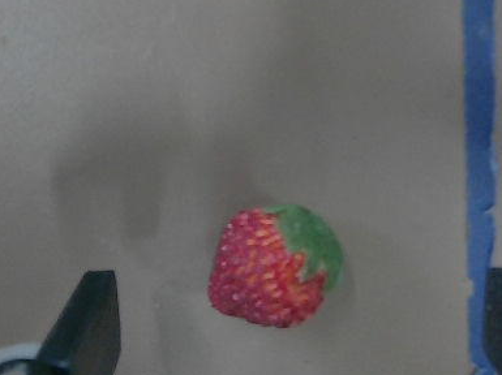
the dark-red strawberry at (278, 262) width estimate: 3.3cm
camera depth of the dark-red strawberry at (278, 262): 15.2cm
